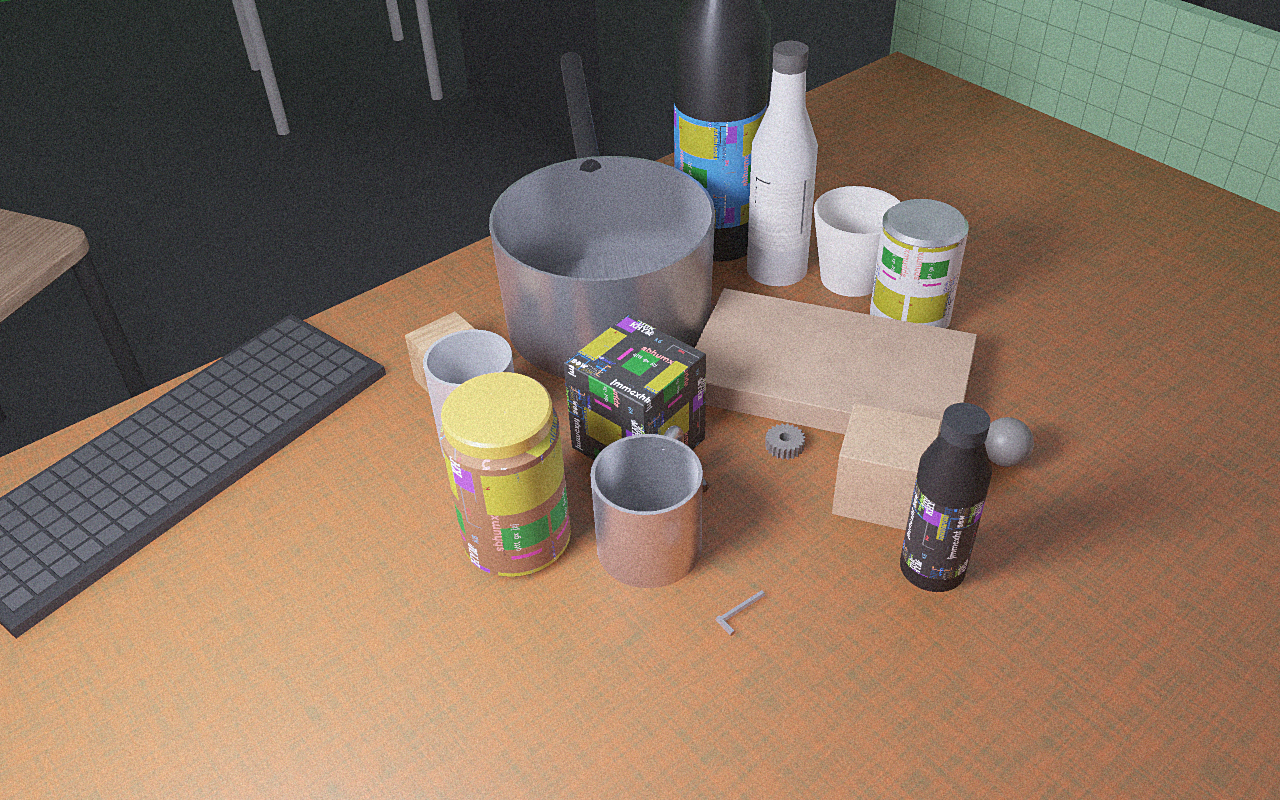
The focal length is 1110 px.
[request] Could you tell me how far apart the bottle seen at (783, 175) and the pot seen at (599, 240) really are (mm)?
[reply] The bottle seen at (783, 175) and the pot seen at (599, 240) sit about 208mm from each other.
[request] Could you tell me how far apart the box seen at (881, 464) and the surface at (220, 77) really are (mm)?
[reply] The box seen at (881, 464) and the surface at (220, 77) sit about 2573mm from each other.
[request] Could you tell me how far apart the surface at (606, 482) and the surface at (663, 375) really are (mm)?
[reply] The surface at (606, 482) and the surface at (663, 375) sit about 93mm from each other.
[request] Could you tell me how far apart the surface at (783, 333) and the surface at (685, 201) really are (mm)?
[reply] The surface at (783, 333) and the surface at (685, 201) sit about 162mm from each other.
